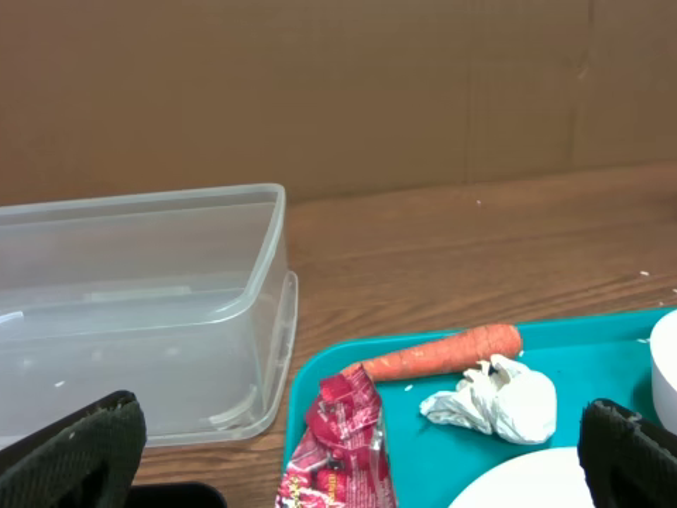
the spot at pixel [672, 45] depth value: 54.2cm
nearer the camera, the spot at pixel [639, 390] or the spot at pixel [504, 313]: the spot at pixel [639, 390]
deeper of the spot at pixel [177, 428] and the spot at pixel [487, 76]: the spot at pixel [487, 76]
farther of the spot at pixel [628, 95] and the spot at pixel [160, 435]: the spot at pixel [628, 95]
